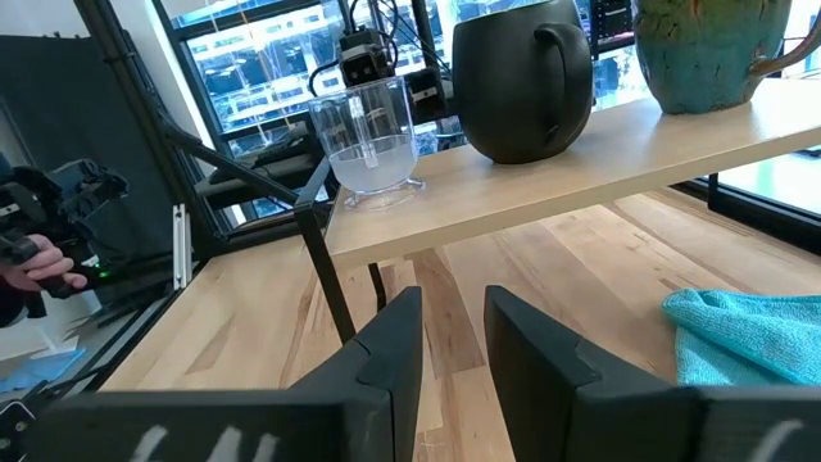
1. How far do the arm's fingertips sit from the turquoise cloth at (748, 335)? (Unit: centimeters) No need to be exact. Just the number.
27
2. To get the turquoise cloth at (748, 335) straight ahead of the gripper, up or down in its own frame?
down
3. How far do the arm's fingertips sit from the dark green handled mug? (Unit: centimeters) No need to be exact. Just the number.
31
